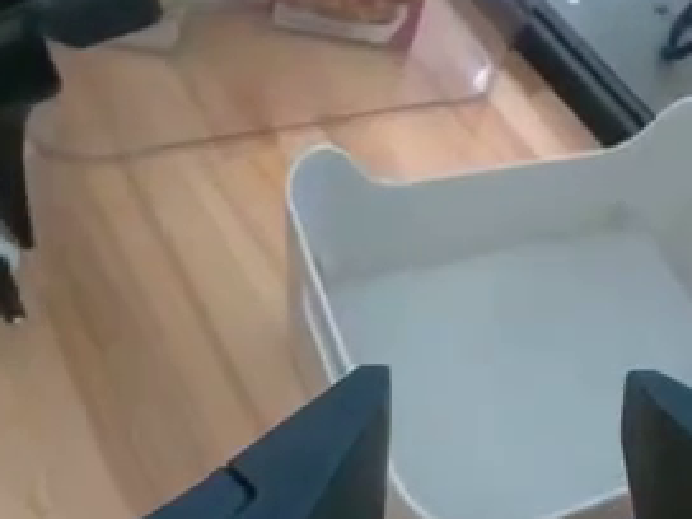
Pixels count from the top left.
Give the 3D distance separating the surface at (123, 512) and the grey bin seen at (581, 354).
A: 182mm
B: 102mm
A
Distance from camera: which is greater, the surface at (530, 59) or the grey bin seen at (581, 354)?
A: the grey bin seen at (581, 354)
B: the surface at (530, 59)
B
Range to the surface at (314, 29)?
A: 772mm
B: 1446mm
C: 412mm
C
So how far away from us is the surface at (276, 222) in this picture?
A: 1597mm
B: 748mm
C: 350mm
C
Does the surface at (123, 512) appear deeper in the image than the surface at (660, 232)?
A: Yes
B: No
B
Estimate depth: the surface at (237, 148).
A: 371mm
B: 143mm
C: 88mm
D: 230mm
A
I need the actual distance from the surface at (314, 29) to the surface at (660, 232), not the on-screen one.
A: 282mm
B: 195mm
B
